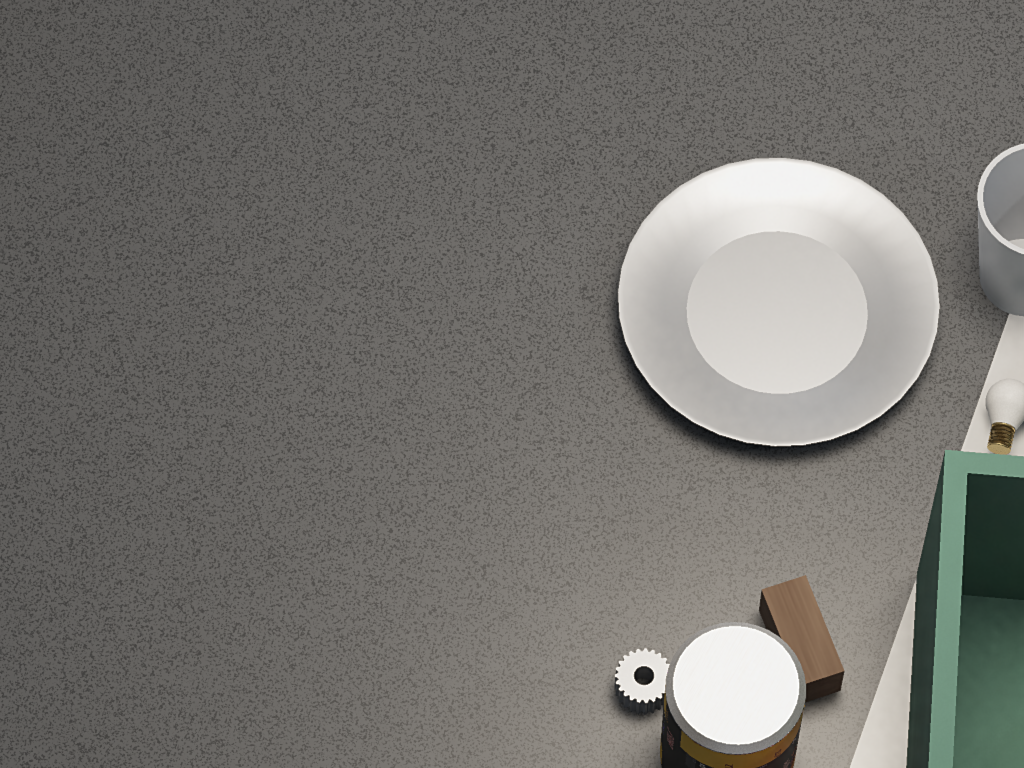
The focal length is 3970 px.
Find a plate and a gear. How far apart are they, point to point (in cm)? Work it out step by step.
Plate: pixel (778, 301), depth ~ 229.5 cm
Gear: pixel (636, 671), depth ~ 218.8 cm
Offset in the image plane ~ 22.3 cm
Depth offset = 229.5 - 218.8 = 10.7 cm
Total distance = sqrt(offset in the image plane**2 + depth offset**2) = sqrt(22.3**2 + 10.7**2) = 24.7 cm
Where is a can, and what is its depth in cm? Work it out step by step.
Location: (732, 700)
Edges: (664, 695), (805, 695)
Span in the image = 805 - 664 = 141 px
Actual span ~ 7.4 cm
Depth = focal length * actual span / span in the image = 3970 * 7.4 / 141 = 208.4 cm
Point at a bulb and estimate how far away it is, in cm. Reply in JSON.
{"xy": [1004, 413], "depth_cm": 224.3}
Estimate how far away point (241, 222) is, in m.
2.323
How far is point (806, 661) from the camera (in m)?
2.172
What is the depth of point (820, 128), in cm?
234.7
